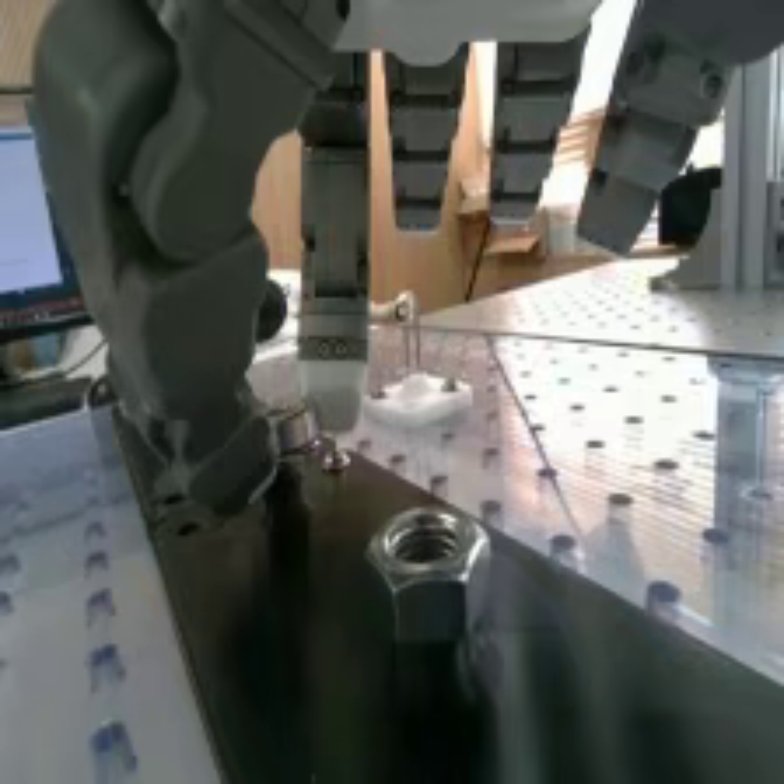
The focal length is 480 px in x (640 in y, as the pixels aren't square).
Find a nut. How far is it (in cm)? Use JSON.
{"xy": [435, 565], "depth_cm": 7.2}
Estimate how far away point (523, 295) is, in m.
0.531
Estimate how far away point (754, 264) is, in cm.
36.8
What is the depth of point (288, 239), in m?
2.597
